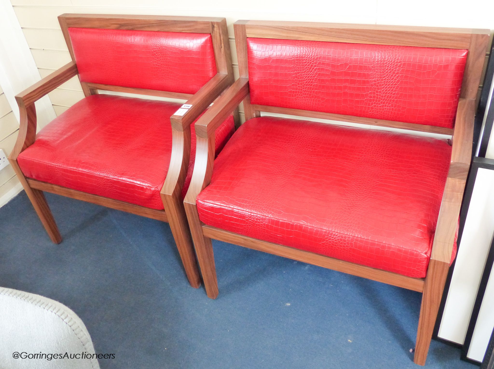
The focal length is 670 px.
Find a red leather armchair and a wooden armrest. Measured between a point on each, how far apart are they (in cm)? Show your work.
Red leather armchair: at (340, 164), depth ≈ 185.5 cm
Wooden armrest: at (454, 182), depth ≈ 162.3 cm
Gap across the image ≈ 25.1 cm
Depth gap = 185.5 − 162.3 = 23.2 cm
Straight-line distance = √(gap across the image² + depth gap²) = √(25.1² + 23.2²) = 34.2 cm
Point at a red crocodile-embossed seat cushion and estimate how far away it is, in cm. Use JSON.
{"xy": [331, 191], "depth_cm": 176.5}
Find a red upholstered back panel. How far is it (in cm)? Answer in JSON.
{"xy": [358, 79], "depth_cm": 189.9}
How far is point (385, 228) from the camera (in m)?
1.652
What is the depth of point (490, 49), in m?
1.802
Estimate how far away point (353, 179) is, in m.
1.796
